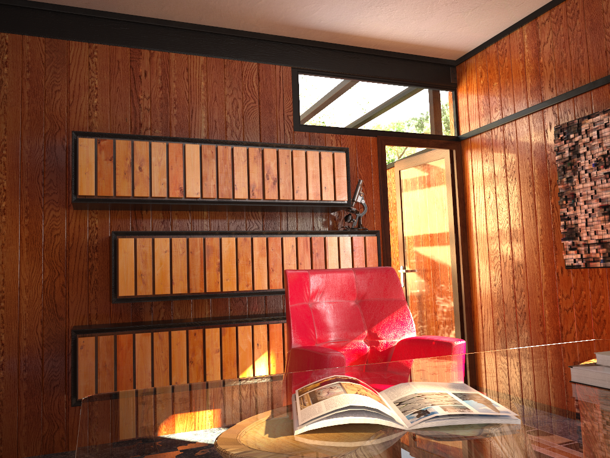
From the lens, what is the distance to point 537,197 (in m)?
3.43

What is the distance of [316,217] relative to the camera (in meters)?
3.64

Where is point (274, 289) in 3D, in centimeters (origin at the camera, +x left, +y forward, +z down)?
(18, 317, 36)

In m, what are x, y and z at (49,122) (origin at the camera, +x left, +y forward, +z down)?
(1.49, 3.07, -0.62)

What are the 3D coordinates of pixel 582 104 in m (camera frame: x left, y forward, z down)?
(-1.63, 3.11, -0.74)

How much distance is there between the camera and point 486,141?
3.88 m

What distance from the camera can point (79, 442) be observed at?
0.97 metres

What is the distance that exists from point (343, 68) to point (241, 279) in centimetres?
176

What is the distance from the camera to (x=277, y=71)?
3.63m

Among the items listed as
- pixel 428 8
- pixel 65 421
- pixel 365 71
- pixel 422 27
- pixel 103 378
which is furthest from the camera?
pixel 365 71

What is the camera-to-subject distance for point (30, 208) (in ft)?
9.82

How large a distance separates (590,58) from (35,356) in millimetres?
3580

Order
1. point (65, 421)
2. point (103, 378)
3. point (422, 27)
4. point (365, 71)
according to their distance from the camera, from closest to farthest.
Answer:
point (103, 378)
point (65, 421)
point (422, 27)
point (365, 71)

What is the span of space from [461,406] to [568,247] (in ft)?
8.04

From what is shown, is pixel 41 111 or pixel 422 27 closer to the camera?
pixel 41 111

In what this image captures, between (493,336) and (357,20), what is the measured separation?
240cm

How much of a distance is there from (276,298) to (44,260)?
1402 millimetres

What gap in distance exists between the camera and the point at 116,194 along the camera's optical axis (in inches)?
113

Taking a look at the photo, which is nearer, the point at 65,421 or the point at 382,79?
the point at 65,421

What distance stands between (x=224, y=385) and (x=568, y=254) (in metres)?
2.47

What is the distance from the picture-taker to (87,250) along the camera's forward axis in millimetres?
3083

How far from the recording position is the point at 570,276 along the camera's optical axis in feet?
10.5

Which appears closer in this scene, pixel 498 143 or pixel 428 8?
pixel 428 8
